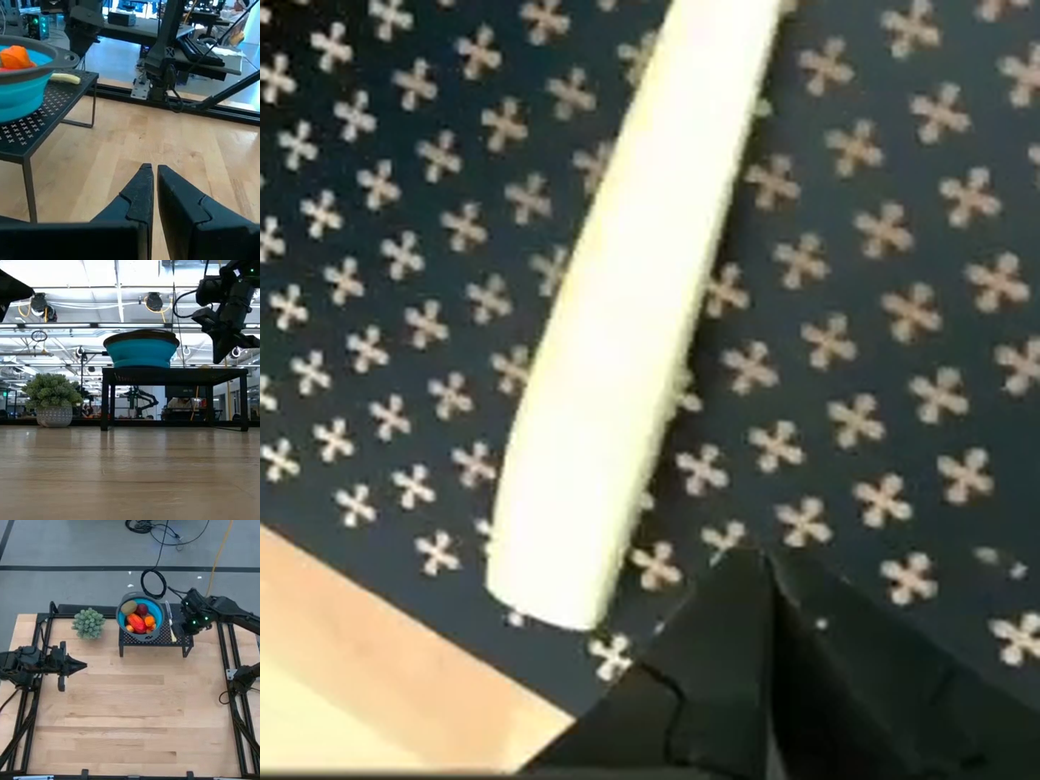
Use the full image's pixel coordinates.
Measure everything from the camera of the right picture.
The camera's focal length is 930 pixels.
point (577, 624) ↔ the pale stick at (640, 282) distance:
4.9cm
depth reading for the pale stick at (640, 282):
12.1cm
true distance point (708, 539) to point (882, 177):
5.5cm
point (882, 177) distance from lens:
12.0cm
